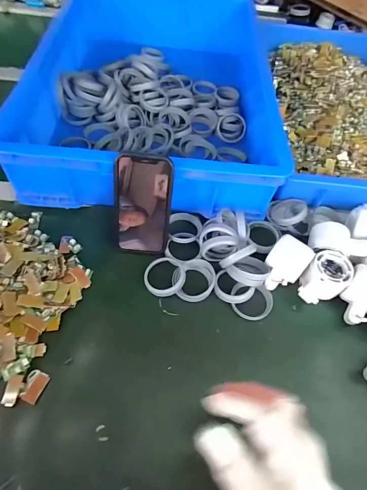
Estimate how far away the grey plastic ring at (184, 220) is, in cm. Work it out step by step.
Edges: (169, 228), (202, 228)
Actual size across the view ≈ 5.2 cm
Apparent size = 202 − 169 = 33 px
Focal length ≈ 320 px
Depth = focal length × actual size / apparent size = 320 × 5.2 / 33 = 50.4 cm
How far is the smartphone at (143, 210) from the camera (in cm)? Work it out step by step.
Edges: (145, 155), (136, 252)
Actual size across the view ≈ 13.5 cm
Apparent size = √((145 − 136)² + (252 − 155)²) = 97 px
Depth = focal length × actual size / apparent size = 320 × 13.5 / 97 = 44.5 cm
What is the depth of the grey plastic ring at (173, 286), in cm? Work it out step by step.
Edges: (143, 277), (185, 277)
Actual size across the view ≈ 6.0 cm
Apparent size = 185 − 143 = 42 px
Depth = focal length × actual size / apparent size = 320 × 6.0 / 42 = 45.7 cm
